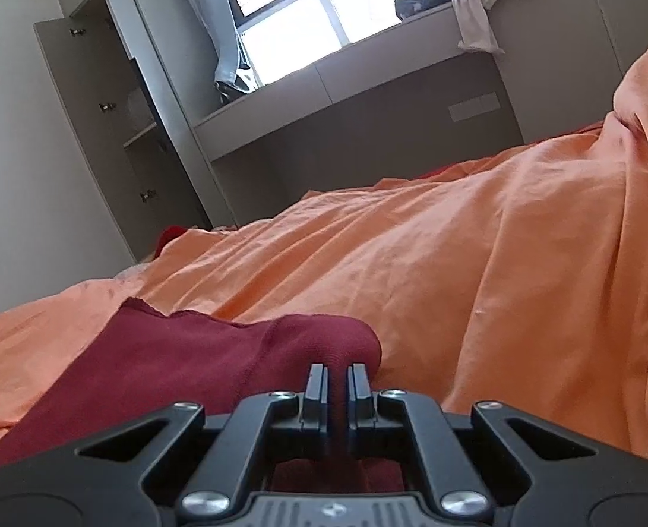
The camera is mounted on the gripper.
> How far away does the spot at x=455, y=334 sit from the point where this was shot in feet? Digits only.
0.8
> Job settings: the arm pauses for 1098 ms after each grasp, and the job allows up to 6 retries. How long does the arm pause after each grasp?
1098 ms
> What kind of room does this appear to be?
A bedroom
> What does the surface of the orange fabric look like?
It is plain orange with soft creases and folds running across it.
> Estimate the distance from the camera to the open cabinet located at x=111, y=125. [feet] Digits only.
7.4
> Please tell me the depth of the spot at x=101, y=116 as seen from the camera. [feet] Digits only.
7.2
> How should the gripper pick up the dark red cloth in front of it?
Pinch a raised fold of the cloth between the fingers and lift it slowly so it doesn't snag.
